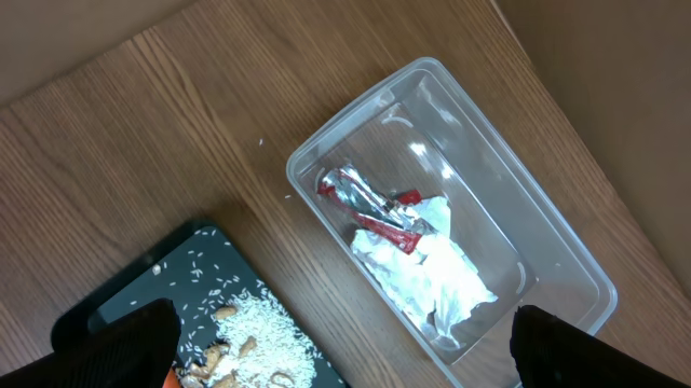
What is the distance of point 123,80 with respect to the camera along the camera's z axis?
0.392 meters

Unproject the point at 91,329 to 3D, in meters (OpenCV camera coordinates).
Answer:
(-0.270, 0.141, 0.364)

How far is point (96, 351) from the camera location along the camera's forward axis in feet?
0.214

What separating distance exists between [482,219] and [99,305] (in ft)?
1.461

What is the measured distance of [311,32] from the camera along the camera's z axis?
427 mm

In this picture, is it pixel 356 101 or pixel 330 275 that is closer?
pixel 356 101

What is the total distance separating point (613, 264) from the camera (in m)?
0.462

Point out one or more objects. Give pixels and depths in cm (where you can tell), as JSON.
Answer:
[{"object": "red wrapper", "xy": [373, 210], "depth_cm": 37.0}, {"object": "clear tub", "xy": [518, 215]}, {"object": "white napkin", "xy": [432, 275], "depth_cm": 40.3}]

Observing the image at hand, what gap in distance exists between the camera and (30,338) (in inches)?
14.12

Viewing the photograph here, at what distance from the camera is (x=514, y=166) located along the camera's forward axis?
0.348 m

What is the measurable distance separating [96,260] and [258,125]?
8.96 inches

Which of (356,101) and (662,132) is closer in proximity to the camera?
(356,101)

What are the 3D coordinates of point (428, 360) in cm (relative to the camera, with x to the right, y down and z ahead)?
(9.6, 19.7, 41.6)

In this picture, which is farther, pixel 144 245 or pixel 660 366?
pixel 660 366

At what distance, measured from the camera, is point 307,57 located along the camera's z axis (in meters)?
0.423

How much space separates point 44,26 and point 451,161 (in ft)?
1.443

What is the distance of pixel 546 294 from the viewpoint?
44.3cm

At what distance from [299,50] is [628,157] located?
1.400ft
